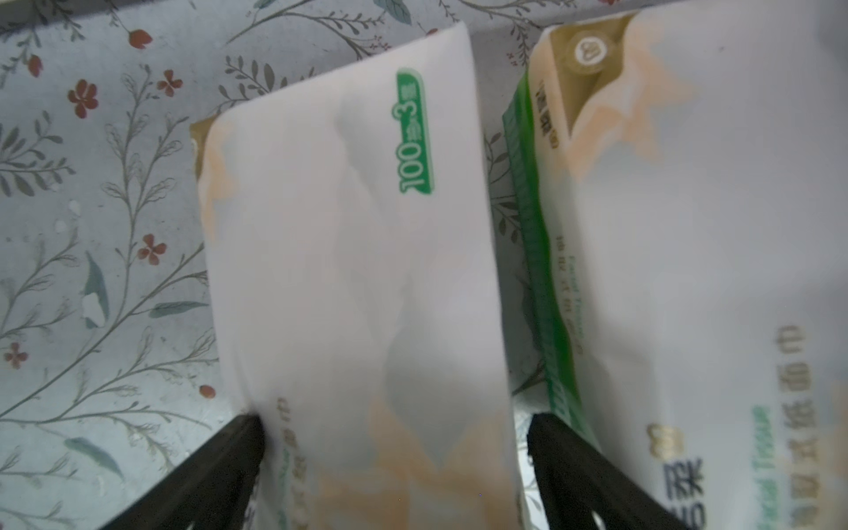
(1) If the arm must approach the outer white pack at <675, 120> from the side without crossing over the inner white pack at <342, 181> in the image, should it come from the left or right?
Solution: right
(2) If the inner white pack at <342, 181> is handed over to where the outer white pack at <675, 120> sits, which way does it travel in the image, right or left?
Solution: right
